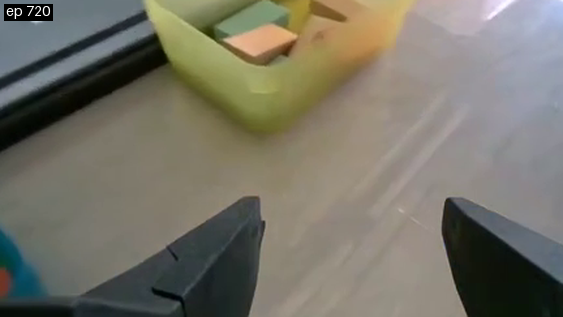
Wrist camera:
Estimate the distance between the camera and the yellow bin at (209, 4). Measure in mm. 334 mm
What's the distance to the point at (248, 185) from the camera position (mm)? 269 mm
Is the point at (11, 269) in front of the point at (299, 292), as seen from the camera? Yes
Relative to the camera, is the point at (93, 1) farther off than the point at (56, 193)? Yes
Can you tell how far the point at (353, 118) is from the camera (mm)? 307 mm
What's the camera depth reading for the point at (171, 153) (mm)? 284 mm
